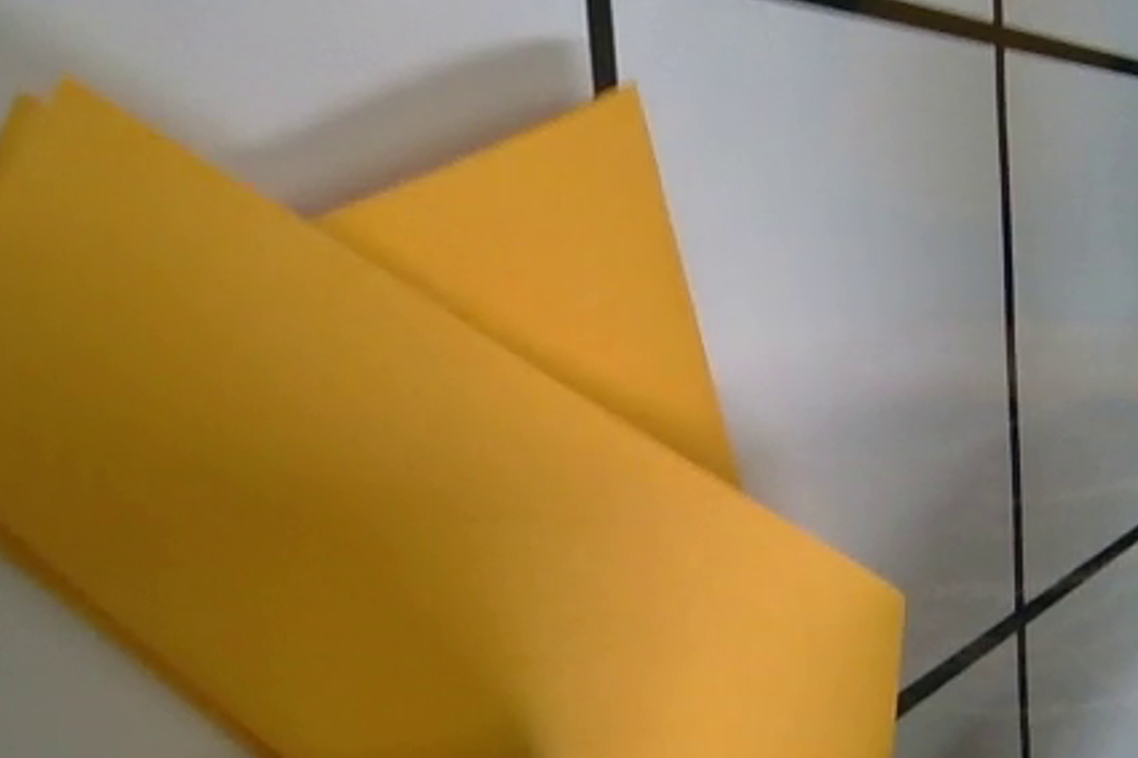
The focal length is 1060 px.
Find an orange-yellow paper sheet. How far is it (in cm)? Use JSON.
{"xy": [400, 553], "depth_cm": 8.6}
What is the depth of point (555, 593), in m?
0.095
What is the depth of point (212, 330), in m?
0.075
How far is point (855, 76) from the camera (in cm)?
14.2
